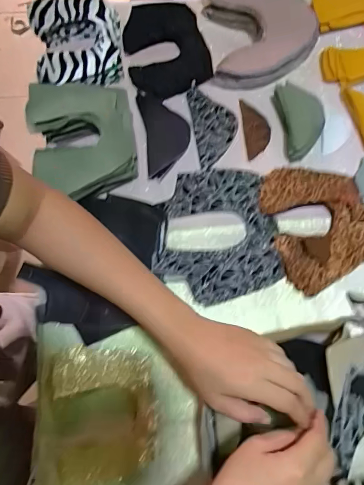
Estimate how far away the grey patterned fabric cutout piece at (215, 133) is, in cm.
61.5
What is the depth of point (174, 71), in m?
0.619
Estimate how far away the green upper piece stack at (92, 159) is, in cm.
57.7
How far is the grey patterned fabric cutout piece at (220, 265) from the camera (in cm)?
55.5
